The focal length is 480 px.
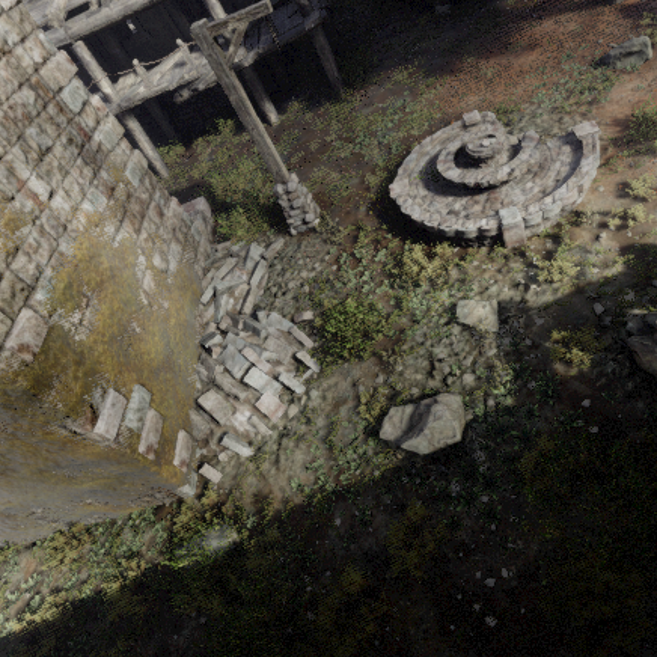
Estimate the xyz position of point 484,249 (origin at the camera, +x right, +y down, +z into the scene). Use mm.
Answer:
(3007, -1531, 9011)

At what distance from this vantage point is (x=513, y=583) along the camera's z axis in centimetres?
586

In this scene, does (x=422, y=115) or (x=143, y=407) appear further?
(x=422, y=115)

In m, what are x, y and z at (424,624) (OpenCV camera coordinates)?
(1.18, 3.56, 6.05)

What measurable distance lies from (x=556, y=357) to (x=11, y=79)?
9254mm

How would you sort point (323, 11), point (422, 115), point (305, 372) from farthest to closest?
point (323, 11) > point (422, 115) > point (305, 372)

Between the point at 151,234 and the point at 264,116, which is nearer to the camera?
the point at 151,234

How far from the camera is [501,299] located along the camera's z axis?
824 centimetres

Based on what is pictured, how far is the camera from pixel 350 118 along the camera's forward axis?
46.5 feet

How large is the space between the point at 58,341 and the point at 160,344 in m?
2.28

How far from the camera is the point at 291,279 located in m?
10.9

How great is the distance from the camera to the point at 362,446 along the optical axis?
7817 mm

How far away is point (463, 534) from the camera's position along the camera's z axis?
6.42 m

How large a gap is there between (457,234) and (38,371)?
7084 millimetres

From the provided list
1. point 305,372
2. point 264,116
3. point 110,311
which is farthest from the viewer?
point 264,116

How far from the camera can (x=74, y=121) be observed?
27.8 ft

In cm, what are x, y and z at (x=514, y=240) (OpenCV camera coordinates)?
(345, -164, 863)

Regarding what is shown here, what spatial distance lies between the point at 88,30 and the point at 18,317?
11.8 m

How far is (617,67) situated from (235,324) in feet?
34.1

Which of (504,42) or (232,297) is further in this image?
(504,42)

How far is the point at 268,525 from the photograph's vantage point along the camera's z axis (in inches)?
302

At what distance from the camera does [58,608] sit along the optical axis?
8.54 m

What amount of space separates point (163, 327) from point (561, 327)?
6.99 m
